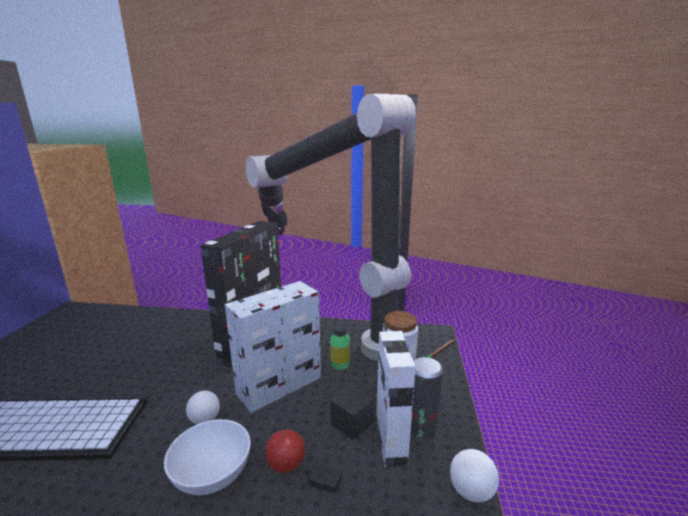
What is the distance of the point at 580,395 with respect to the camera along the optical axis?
181.9cm

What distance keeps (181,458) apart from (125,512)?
0.091 meters

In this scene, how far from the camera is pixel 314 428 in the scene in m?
0.677

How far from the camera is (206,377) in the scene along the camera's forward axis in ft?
2.660

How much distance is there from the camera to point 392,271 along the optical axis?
801 millimetres

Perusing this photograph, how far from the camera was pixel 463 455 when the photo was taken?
1.806 ft

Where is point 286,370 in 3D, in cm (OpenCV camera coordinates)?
(-11.1, 21.8, 74.0)

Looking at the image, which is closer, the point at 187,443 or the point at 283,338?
the point at 187,443

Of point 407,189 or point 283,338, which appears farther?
point 407,189

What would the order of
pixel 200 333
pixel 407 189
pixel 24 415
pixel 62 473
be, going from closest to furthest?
pixel 62 473 → pixel 24 415 → pixel 200 333 → pixel 407 189

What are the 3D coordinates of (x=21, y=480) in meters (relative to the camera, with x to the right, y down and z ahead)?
(-0.493, 0.339, 0.582)

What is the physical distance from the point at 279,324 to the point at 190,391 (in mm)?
251

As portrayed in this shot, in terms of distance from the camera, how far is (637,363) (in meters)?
2.051

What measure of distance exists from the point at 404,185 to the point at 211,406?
174.8cm

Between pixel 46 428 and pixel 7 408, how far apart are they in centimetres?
12.0

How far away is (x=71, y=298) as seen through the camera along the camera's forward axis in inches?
66.57

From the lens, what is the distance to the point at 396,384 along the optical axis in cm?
54.8

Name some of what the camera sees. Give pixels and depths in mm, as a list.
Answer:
- box [274,343]: 703 mm
- can [426,397]: 620 mm
- bowl [207,457]: 615 mm
- ball [474,476]: 523 mm
